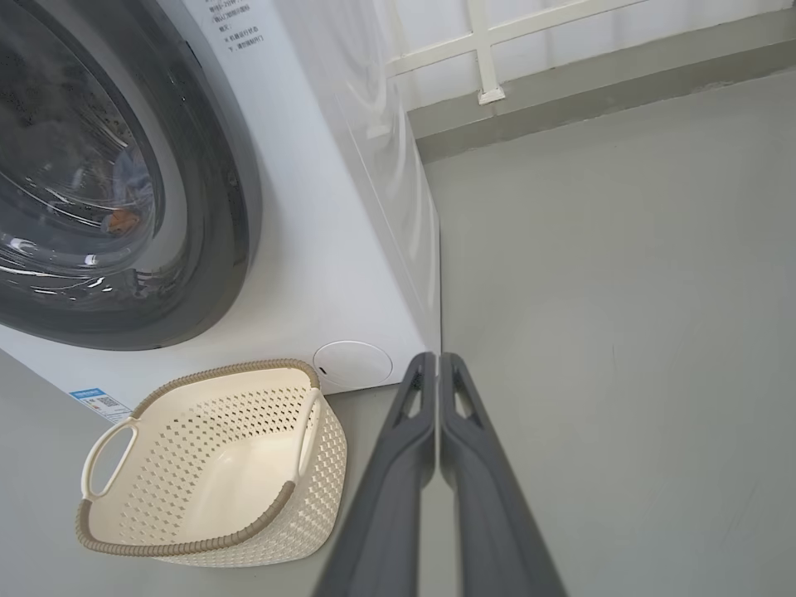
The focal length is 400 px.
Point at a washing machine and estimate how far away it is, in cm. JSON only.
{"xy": [168, 222], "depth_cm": 35.3}
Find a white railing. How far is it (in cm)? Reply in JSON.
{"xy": [485, 36], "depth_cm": 90.2}
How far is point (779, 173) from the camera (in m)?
0.63
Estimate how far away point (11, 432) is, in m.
0.78
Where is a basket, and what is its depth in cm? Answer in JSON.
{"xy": [215, 498], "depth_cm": 54.4}
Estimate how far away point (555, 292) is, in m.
0.60
